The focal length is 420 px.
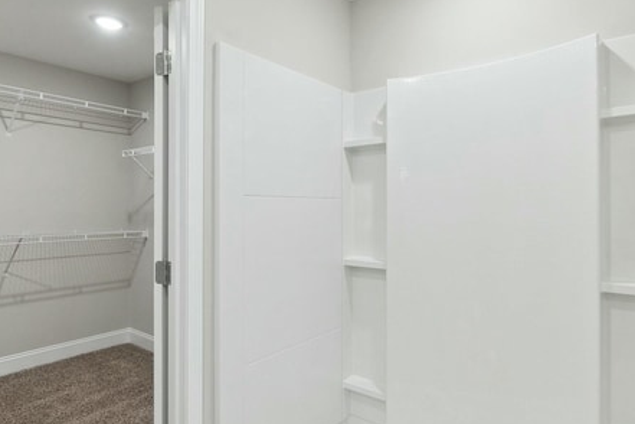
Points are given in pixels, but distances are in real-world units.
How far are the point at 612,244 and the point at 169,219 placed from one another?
173 cm

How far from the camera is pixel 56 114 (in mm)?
3756

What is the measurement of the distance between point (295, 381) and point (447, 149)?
132cm

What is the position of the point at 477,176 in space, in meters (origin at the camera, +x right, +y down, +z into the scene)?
(0.72, -0.16, 1.86)

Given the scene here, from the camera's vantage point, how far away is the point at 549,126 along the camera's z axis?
65.3 inches

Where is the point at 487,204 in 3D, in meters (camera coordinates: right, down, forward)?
(0.75, -0.04, 1.83)

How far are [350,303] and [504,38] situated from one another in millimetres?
1575

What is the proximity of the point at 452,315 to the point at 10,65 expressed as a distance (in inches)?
150

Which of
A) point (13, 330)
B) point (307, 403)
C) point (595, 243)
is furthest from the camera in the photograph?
point (13, 330)

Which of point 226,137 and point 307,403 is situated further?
point 307,403

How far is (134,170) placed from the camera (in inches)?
165

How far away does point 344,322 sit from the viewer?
2360 millimetres

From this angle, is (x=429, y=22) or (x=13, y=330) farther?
(x=13, y=330)

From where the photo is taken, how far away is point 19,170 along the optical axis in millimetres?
3572

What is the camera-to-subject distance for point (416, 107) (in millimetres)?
2033

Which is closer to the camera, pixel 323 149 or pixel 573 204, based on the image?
pixel 573 204

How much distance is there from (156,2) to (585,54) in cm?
227

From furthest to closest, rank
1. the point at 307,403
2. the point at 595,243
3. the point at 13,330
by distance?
the point at 13,330 → the point at 307,403 → the point at 595,243

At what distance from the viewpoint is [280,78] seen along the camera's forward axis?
77.3 inches

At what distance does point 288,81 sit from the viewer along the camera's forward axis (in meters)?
2.00

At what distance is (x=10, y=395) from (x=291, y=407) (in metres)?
2.31

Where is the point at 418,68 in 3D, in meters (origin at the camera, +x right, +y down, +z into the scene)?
(0.55, -0.77, 2.25)

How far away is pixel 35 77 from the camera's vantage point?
362 cm
